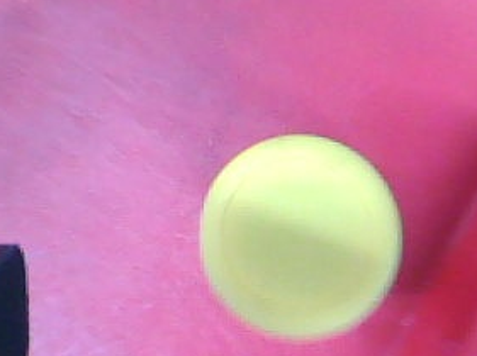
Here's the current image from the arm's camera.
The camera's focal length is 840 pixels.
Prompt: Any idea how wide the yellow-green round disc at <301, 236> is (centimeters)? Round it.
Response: 4 centimetres

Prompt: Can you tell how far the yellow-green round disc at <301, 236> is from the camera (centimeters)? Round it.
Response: 16 centimetres

